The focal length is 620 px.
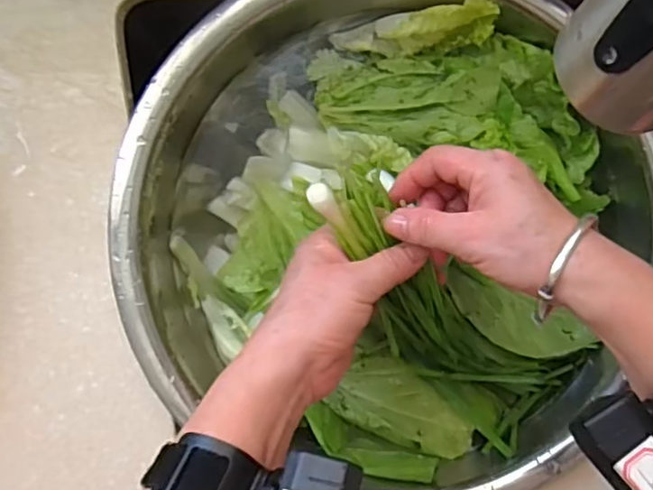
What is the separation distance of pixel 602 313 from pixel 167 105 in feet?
0.954

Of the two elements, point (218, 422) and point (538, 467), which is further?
point (538, 467)

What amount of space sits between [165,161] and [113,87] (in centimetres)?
5.6

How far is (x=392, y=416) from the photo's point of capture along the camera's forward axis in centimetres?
44.1

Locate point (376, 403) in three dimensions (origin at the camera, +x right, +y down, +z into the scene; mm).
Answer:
(38, 114, 442)

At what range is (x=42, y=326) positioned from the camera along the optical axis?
0.411 metres

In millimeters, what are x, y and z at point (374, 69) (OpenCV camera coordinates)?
(37, -126, 442)

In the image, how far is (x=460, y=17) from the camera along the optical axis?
1.371 feet

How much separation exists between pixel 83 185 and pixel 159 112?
6.7 centimetres

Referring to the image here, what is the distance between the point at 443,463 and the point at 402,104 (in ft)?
0.844

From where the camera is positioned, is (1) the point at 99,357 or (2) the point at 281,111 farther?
(2) the point at 281,111

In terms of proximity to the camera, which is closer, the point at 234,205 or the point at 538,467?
the point at 538,467

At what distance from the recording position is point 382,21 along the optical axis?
443 millimetres

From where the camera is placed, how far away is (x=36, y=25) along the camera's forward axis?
0.421m

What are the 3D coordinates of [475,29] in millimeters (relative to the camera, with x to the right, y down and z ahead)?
(108, -155, 431)

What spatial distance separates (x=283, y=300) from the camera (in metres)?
0.338

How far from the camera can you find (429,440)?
1.429ft

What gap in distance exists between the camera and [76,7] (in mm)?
420

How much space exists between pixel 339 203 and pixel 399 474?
18.6cm

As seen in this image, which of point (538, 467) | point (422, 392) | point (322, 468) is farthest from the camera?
point (422, 392)

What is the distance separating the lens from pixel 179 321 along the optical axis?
0.440 metres

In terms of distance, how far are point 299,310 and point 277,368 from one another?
0.105 ft

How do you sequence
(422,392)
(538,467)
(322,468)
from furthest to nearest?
(422,392) → (538,467) → (322,468)
